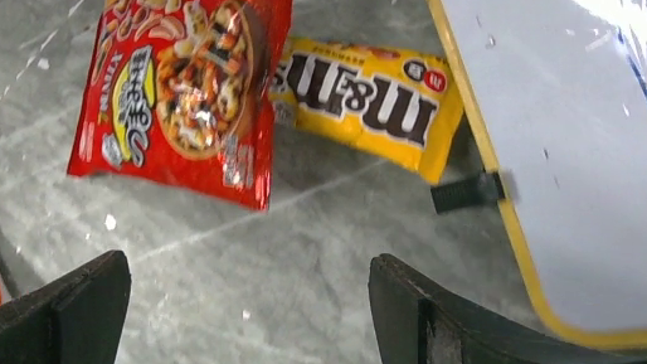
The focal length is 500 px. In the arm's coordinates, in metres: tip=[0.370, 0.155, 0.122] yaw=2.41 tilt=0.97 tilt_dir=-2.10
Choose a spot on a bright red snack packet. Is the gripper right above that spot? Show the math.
Bright red snack packet: at (178, 113)
Spot straight below the gripper: (322, 247)
Error right in the picture ≈ -0.054 m
Error up in the picture ≈ 0.060 m
Picture right, in the arm's axes = (cos(yaw), sin(yaw)) = (cos(2.41), sin(2.41)) = (-0.744, 0.668)
Picture up, in the arm's axes = (-sin(yaw), cos(yaw)) = (-0.668, -0.744)
Move = error right × picture right + error up × picture up = -0.054 × (-0.744, 0.668) + 0.060 × (-0.668, -0.744) = (0.000, -0.081) m
Target = tip + move = (0.370, 0.155) + (0.000, -0.081) = (0.370, 0.074) m
Distance to move = √(0.000² + (-0.081)²) = 0.081 m
Lined up (within 0.02 m)? 0.081 ≥ 0.02, so no
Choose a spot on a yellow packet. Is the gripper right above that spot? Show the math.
Yellow packet: at (382, 101)
Spot straight below the gripper: (322, 247)
Error right in the picture ≈ 0.033 m
Error up in the picture ≈ 0.067 m
Picture right, in the arm's axes = (cos(yaw), sin(yaw)) = (cos(2.41), sin(2.41)) = (-0.744, 0.668)
Picture up, in the arm's axes = (-sin(yaw), cos(yaw)) = (-0.668, -0.744)
Move = error right × picture right + error up × picture up = 0.033 × (-0.744, 0.668) + 0.067 × (-0.668, -0.744) = (-0.069, -0.028) m
Target = tip + move = (0.370, 0.155) + (-0.069, -0.028) = (0.301, 0.127) m
Distance to move = √((-0.069)² + (-0.028)²) = 0.074 m
Lined up (within 0.02 m)? 0.074 ≥ 0.02, so no
